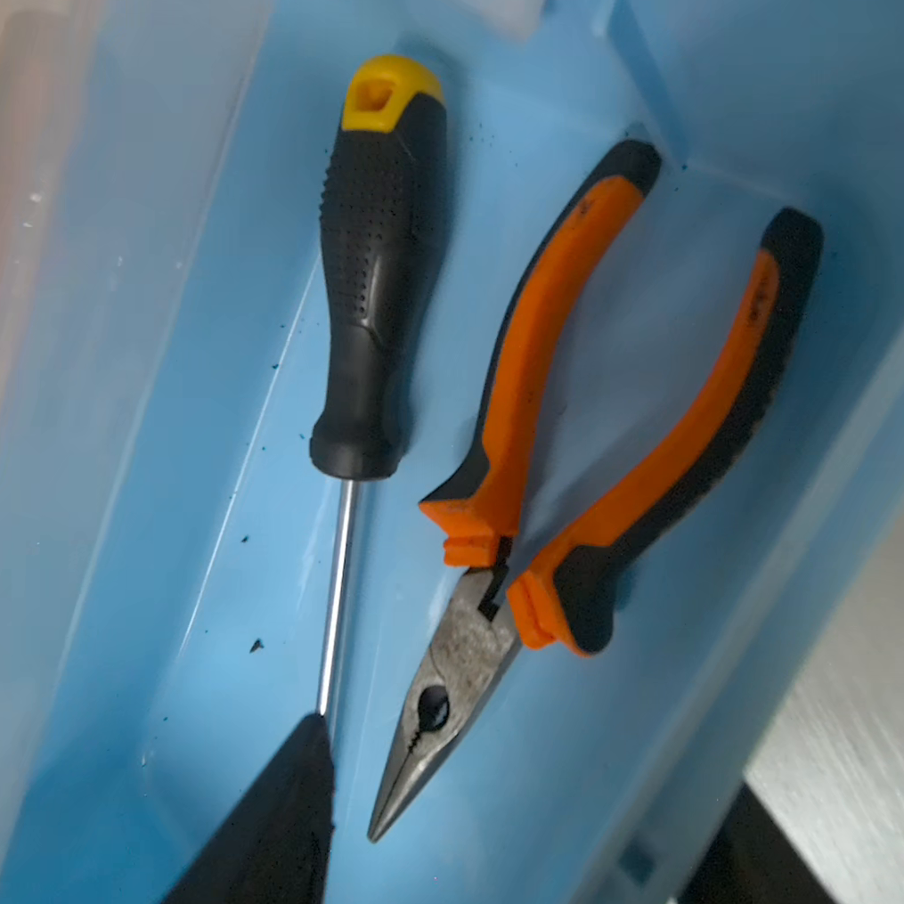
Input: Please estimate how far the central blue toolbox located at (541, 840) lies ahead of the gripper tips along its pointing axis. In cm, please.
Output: About 2.4 cm
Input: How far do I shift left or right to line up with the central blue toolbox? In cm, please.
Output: Right 1.6 cm
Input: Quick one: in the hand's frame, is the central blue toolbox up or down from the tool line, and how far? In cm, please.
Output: Down 6.3 cm
